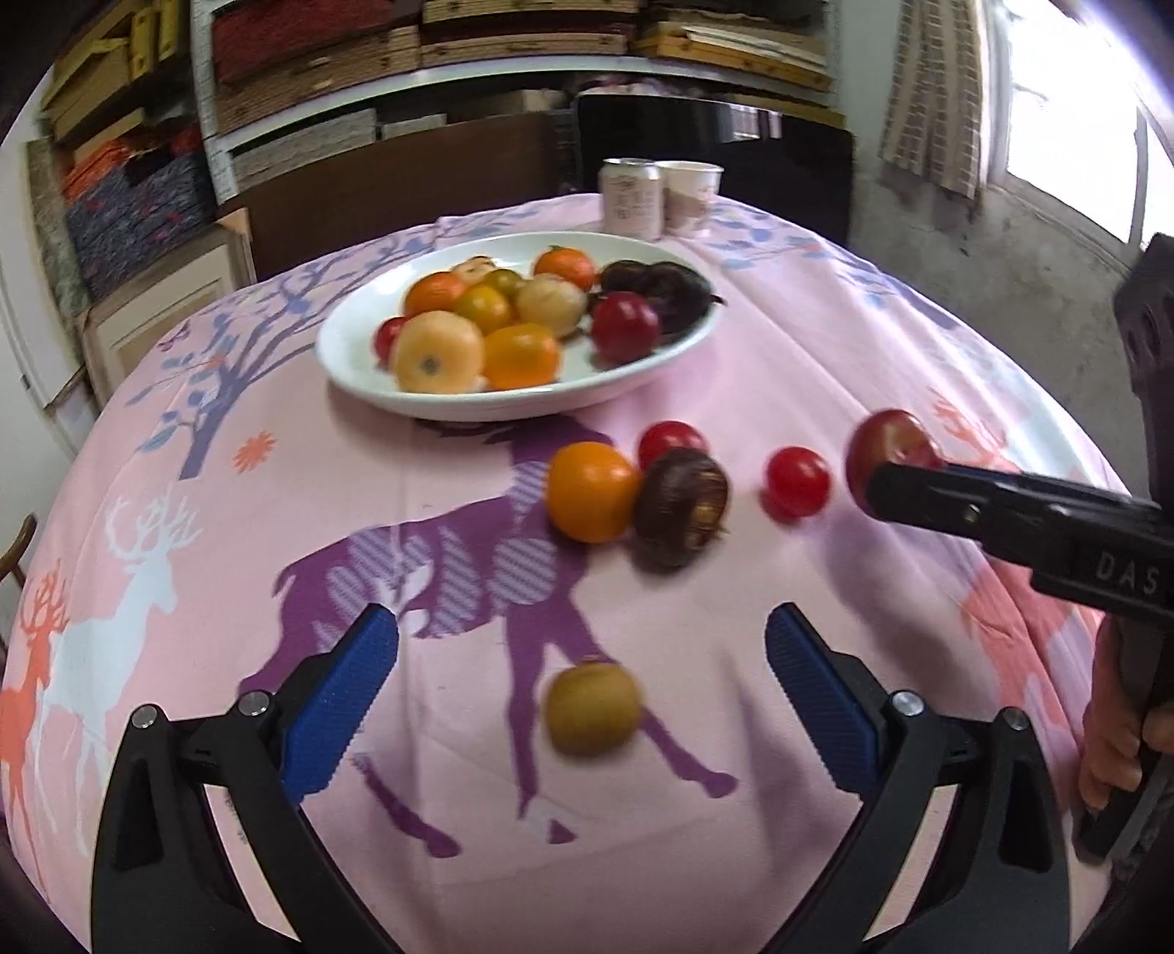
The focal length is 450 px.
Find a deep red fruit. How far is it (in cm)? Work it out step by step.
Location: (670, 432)
Opposite edges: (638, 450), (699, 432)
Size in the image = √((699 - 638)² + (450 - 432)²) = 64 px
Actual size ≈ 2.7 cm
Depth = focal length × actual size / size in the image = 450 × 2.7 / 64 = 19.0 cm
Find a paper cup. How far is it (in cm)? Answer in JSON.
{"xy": [690, 183], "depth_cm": 38.5}
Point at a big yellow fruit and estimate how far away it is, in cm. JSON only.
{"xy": [438, 356], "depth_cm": 18.4}
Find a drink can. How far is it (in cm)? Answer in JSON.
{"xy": [629, 183], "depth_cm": 37.3}
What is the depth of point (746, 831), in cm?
9.8
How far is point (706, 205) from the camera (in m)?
0.407
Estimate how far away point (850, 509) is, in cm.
17.6
